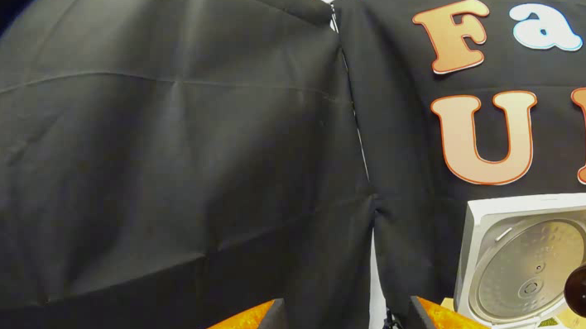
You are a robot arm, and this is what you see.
the open rice cooker located at column 524, row 259 depth value = 8.5 inches.
pixel column 469, row 255 depth estimate = 9.4 inches.
the open rice cooker located at column 524, row 259 to pixel column 384, row 6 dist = 45.2 inches.
pixel column 444, row 189 camera distance = 30.2 inches.
pixel column 354, row 298 distance from pixel column 444, row 189 = 23.7 inches.
distance from camera to pixel column 167, row 214 = 17.9 inches.
real distance pixel column 167, row 214 to pixel column 160, row 45 = 16.1 inches.
